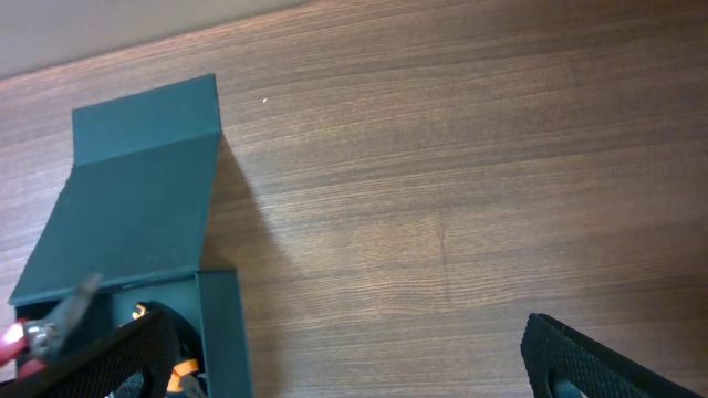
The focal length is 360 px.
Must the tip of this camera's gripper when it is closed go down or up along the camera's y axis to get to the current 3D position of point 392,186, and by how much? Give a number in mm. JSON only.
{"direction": "up", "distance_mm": 48}

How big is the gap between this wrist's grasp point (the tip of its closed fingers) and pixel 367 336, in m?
0.302

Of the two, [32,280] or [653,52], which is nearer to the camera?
[32,280]

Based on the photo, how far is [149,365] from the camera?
0.272ft

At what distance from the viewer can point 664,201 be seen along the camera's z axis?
35.9 cm

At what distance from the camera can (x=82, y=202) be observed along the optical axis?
40.9 cm

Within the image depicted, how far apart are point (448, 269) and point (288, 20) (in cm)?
35.4

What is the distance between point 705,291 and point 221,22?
60.5cm

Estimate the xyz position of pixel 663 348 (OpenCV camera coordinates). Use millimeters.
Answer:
(297, 144, 338)

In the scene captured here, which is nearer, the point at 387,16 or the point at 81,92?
the point at 387,16

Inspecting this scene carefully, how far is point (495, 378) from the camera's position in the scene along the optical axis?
1.157 feet

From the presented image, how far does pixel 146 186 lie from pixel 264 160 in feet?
0.445

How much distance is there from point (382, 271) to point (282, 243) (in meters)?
0.115

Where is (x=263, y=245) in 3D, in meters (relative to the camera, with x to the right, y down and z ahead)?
(-0.098, 0.054, 0.404)

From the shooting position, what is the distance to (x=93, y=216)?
1.287 feet

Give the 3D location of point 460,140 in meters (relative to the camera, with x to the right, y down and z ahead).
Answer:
(0.121, -0.063, 0.395)

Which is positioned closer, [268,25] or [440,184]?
[440,184]

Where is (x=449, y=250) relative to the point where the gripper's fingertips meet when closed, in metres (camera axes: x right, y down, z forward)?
(0.104, 0.021, 0.283)

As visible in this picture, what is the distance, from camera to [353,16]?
0.436 meters

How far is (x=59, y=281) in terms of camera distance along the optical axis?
0.349 m

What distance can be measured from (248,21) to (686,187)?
52.3 cm

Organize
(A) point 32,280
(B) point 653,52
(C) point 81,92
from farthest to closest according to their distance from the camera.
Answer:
(C) point 81,92 → (B) point 653,52 → (A) point 32,280

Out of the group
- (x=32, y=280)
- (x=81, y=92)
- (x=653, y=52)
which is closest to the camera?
(x=32, y=280)

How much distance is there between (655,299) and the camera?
0.346 meters

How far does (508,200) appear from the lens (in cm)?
37.8

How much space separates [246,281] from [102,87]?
323 millimetres

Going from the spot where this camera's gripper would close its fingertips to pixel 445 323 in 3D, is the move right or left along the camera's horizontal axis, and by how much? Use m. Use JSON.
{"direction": "right", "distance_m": 0.097}
